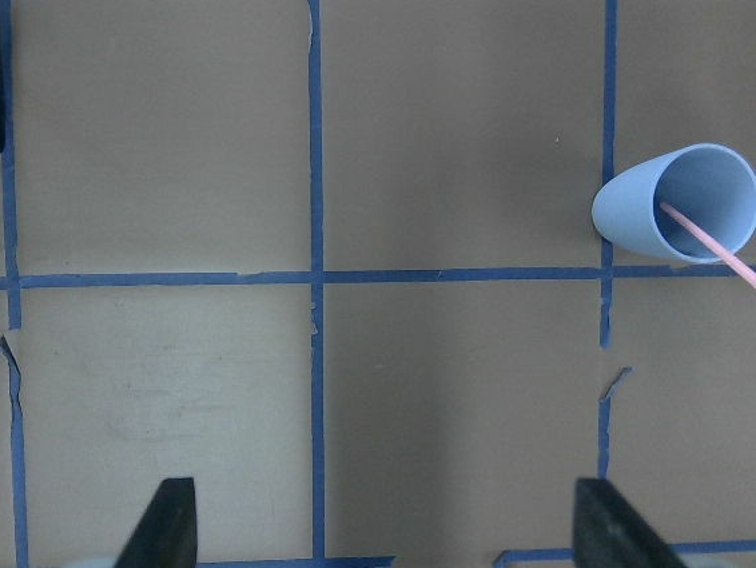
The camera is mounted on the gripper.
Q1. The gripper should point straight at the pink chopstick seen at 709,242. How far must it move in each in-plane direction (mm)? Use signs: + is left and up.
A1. [-239, +47]

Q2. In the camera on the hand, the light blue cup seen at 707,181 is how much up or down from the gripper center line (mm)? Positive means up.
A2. +89

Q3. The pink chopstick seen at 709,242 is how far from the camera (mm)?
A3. 416

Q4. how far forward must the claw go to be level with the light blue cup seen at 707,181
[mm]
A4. 304

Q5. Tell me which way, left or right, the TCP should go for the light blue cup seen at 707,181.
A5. right

